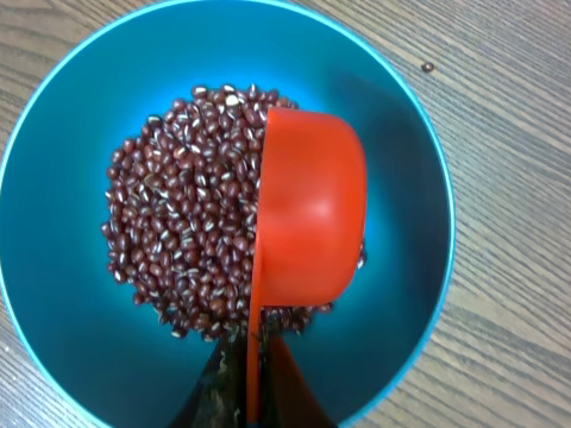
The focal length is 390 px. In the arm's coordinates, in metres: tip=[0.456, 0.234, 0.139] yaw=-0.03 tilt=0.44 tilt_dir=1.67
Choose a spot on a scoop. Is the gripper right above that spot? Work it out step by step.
Scoop: pixel (311, 207)
Spot straight below the gripper: (277, 270)
Offset right in the image ~ 0.012 m
Offset up in the image ~ 0.036 m
Image right, in the arm's axes = (cos(yaw), sin(yaw)) = (cos(-0.03), sin(-0.03)) = (1.000, -0.030)
Image up, in the arm's axes = (-sin(yaw), cos(yaw)) = (0.030, 1.000)
Move = offset right * image right + offset up * image up = 0.012 * (1.000, -0.030) + 0.036 * (0.030, 1.000) = (0.013, 0.036) m
Target = tip + move = (0.456, 0.234) + (0.013, 0.036) = (0.469, 0.270) m
Length of the move = sqrt(0.013**2 + 0.036**2) = 0.038 m
Lined up (within 0.02 m)? 0.038 >= 0.02, so no
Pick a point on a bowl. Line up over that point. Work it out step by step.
Bowl: pixel (111, 358)
Spot straight below the gripper: (277, 270)
Offset right in the image ~ -0.069 m
Offset up in the image ~ -0.028 m
Image right, in the arm's axes = (cos(yaw), sin(yaw)) = (cos(-0.03), sin(-0.03)) = (1.000, -0.030)
Image up, in the arm's axes = (-sin(yaw), cos(yaw)) = (0.030, 1.000)
Move = offset right * image right + offset up * image up = -0.069 * (1.000, -0.030) + (-0.028) * (0.030, 1.000) = (-0.070, -0.026) m
Target = tip + move = (0.456, 0.234) + (-0.070, -0.026) = (0.386, 0.208) m
Length of the move = sqrt((-0.070)**2 + (-0.026)**2) = 0.075 m
Lined up to begin with (within 0.02 m)? 0.075 >= 0.02, so no
